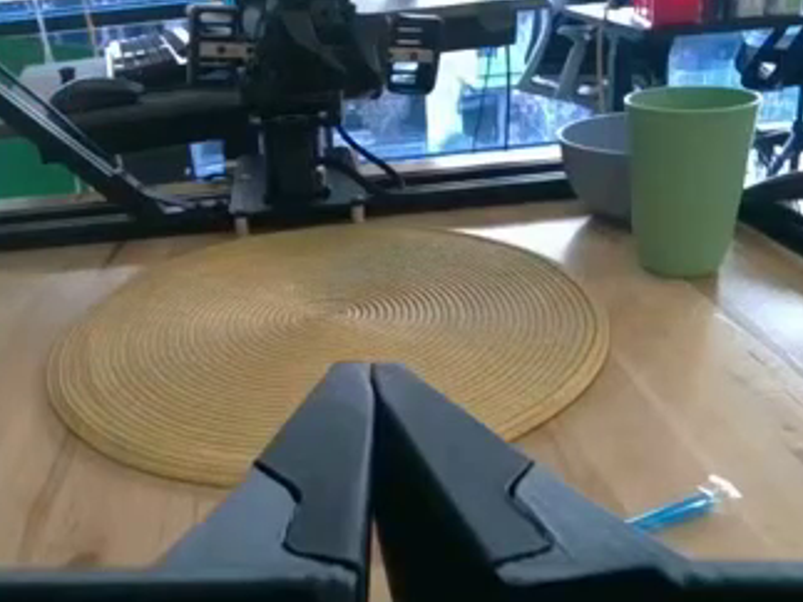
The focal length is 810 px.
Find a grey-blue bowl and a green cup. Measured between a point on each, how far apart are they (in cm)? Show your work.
Grey-blue bowl: at (592, 138), depth: about 70.5 cm
Green cup: at (692, 120), depth: about 52.1 cm
Difference in the image plane: about 1.6 cm
Depth difference = 70.5 - 52.1 = 18.4 cm
Straight-line distance = sqrt(difference in the image plane^2 + depth difference^2) = sqrt(1.6^2 + 18.4^2) = 18.5 cm
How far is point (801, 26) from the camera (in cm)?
221.3
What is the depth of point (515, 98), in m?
3.350
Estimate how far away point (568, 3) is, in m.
3.219
